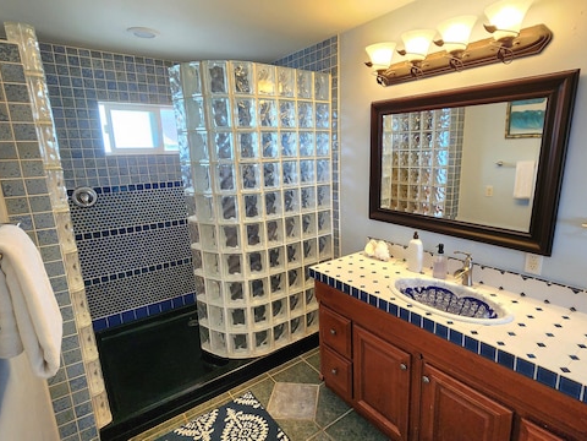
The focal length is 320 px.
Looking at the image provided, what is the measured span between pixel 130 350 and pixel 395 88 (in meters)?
2.65

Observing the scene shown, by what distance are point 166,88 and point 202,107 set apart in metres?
1.18

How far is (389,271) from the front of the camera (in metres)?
1.80

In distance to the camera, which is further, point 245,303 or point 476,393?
point 245,303

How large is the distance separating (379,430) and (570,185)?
1.52m

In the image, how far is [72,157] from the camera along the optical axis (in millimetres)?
2589

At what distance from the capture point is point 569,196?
48.7 inches

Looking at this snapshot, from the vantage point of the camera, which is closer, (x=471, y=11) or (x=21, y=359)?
(x=21, y=359)

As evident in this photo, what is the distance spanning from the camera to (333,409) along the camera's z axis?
1882 millimetres

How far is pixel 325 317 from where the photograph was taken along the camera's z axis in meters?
1.88

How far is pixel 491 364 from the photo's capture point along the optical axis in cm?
110

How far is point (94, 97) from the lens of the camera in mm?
2599

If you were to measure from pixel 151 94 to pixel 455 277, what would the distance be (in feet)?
8.98

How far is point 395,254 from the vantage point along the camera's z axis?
1999mm

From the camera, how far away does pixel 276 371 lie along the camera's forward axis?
2.25 metres

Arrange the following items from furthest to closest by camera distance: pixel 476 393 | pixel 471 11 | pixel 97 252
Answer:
pixel 97 252, pixel 471 11, pixel 476 393

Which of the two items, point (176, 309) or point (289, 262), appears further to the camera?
point (176, 309)

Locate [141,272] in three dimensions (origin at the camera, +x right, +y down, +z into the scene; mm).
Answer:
(-1342, 464, 2963)

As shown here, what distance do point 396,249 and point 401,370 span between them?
0.76 meters

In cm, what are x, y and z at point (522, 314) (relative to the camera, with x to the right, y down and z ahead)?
(96, 39, 126)

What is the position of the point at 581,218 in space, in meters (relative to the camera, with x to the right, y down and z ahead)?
(1.17, -0.01, 1.21)

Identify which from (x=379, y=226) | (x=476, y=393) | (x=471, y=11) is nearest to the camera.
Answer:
(x=476, y=393)

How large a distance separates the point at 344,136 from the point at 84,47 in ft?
6.59
